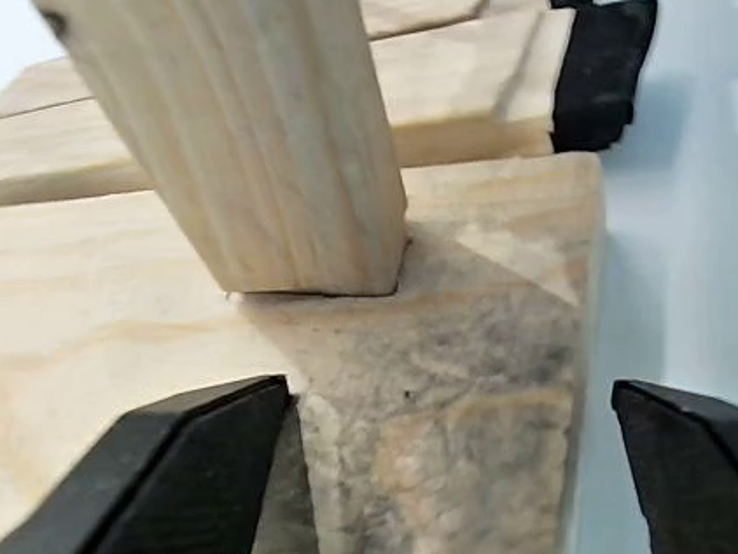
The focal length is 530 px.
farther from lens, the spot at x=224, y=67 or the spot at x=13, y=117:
the spot at x=13, y=117
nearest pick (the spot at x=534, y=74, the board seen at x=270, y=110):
the board seen at x=270, y=110
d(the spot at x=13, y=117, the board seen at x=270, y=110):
19 centimetres
